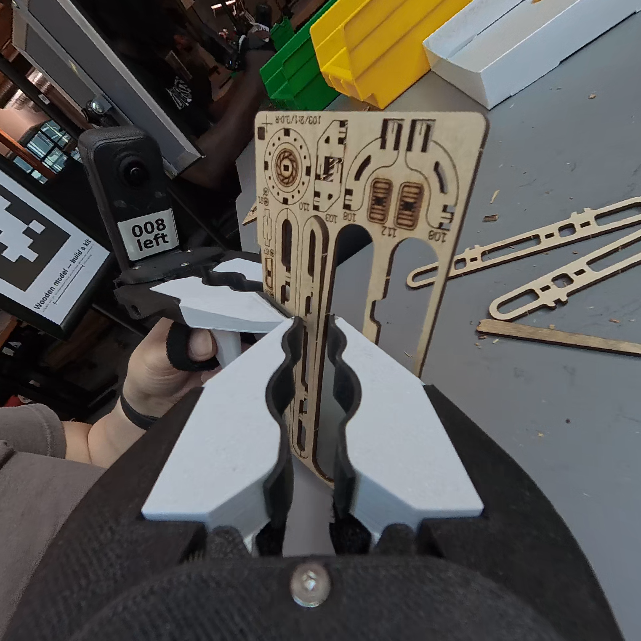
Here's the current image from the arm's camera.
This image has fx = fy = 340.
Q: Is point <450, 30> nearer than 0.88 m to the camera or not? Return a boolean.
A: true
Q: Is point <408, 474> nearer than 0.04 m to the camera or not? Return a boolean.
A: false
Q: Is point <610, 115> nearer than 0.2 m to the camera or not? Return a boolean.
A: false
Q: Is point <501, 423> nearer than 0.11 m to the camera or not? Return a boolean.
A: false
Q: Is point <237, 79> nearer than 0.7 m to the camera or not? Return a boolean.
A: false
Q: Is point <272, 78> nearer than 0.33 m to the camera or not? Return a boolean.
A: false
